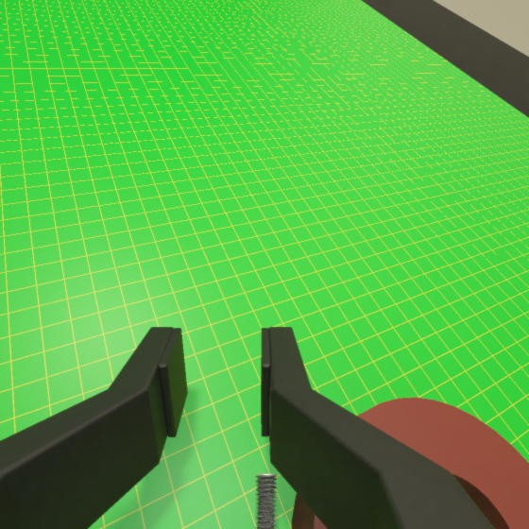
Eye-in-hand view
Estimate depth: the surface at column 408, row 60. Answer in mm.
319 millimetres
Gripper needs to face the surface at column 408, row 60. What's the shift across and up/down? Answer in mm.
right 155 millimetres and up 122 millimetres
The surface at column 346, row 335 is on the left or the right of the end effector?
right
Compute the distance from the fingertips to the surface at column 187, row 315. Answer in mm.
29 millimetres
